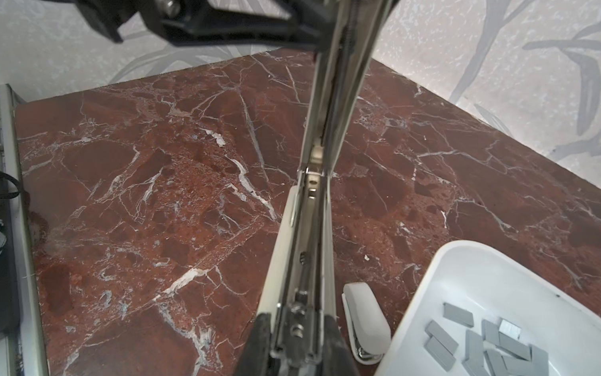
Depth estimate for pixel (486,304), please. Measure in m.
0.290 meters
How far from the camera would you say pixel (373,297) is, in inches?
10.0 inches
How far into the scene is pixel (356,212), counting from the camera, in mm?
355 millimeters
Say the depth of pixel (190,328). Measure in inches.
9.6 inches
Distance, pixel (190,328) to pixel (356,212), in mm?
223 millimeters
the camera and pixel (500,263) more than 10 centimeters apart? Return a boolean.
True
